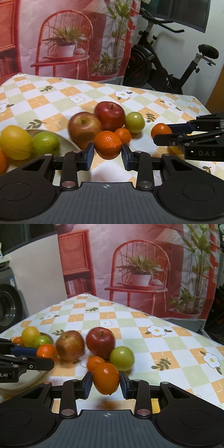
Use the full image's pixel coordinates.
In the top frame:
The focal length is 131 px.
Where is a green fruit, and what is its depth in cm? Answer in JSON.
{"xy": [45, 144], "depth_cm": 18.3}
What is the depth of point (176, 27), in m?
1.056
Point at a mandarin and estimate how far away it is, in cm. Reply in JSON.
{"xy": [107, 144], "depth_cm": 14.6}
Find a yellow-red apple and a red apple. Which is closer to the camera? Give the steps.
Yellow-red apple: pixel (84, 130), depth: about 21.0 cm
Red apple: pixel (109, 116), depth: about 25.1 cm
Depths: 21.0 < 25.1
Closer to the camera: yellow-red apple
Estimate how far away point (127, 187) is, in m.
0.060
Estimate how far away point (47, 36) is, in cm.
62.0
